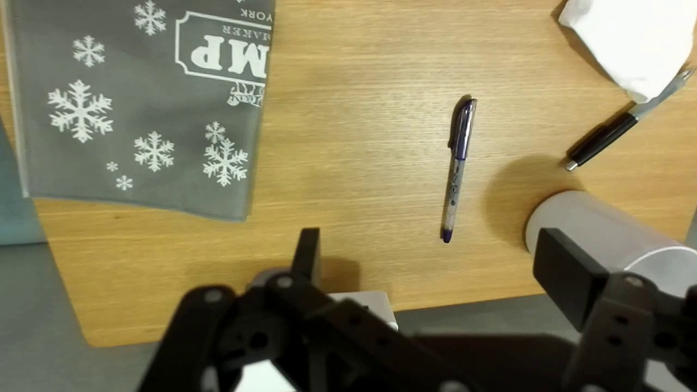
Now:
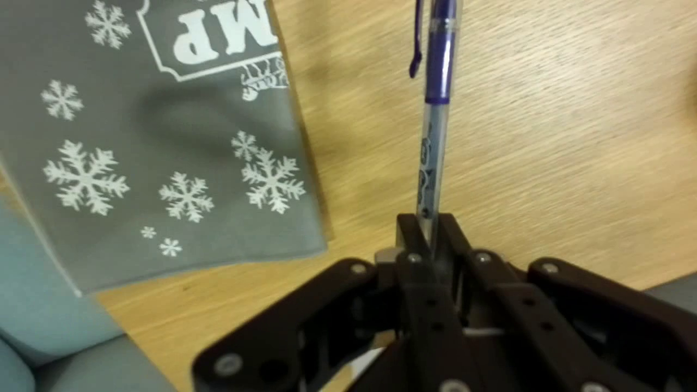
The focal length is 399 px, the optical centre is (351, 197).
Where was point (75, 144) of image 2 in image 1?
[85, 85]
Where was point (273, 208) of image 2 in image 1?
[219, 180]
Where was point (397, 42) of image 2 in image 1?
[339, 105]
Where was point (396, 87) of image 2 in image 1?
[327, 131]
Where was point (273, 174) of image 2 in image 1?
[228, 158]
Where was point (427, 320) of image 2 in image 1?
on the gripper
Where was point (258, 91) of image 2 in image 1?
[239, 102]
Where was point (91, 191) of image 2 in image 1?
[81, 122]
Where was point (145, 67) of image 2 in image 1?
[164, 55]
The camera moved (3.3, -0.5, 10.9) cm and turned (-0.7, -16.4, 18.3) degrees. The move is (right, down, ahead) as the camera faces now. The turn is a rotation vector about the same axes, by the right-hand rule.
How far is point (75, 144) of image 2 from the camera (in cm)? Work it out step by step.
In image 1: (85, 85)
Lens distortion: small
Corrected for the turn = (85, 85) rotated by (0.7, 16.4, -18.3) degrees = (207, 156)
Parallax in x = 207 - 75 = 132 px
Pixels from centre = 207 - 351 = -144 px
Depth = (focal length * move right - pixels from centre * move ahead) / parallax = (399 * 3.3 - (-144) * 10.9) / 132 = (1316.7 - (-1569.6)) / 132 = 2886.3 / 132 = 21.9 cm
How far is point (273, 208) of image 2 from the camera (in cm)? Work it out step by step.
In image 1: (219, 180)
Lens distortion: small
Corrected for the turn = (219, 180) rotated by (0.7, 16.4, -18.3) degrees = (336, 199)
Parallax in x = 336 - 273 = 63 px
Pixels from centre = 336 - 351 = -15 px
Depth = (focal length * move right - pixels from centre * move ahead) / parallax = (399 * 3.3 - (-15) * 10.9) / 63 = (1316.7 - (-163.5)) / 63 = 1480.2 / 63 = 23.5 cm
